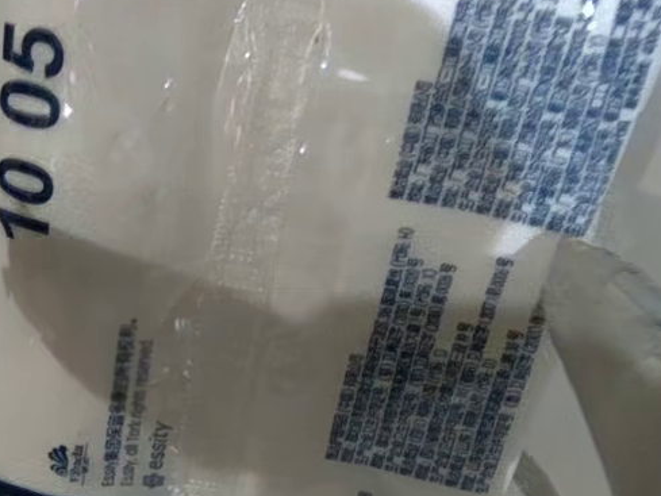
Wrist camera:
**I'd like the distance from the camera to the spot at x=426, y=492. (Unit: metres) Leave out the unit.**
0.182

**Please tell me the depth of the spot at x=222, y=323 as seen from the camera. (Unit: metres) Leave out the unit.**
0.163

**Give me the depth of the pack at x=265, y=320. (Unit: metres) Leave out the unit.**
0.164

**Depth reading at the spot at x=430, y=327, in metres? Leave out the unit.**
0.165

